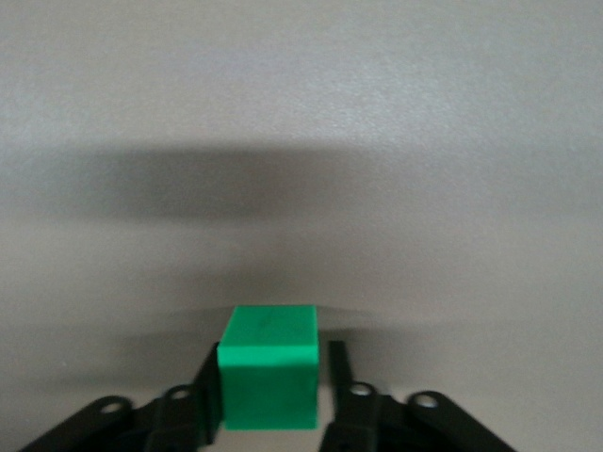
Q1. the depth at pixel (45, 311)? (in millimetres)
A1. roughly 153mm

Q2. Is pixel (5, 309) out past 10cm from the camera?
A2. yes

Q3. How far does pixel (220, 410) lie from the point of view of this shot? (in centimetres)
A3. roughly 14cm

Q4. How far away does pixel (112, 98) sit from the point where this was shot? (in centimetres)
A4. roughly 13cm

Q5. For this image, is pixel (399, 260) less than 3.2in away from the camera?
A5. no

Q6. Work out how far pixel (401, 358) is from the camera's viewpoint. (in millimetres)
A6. roughly 158mm

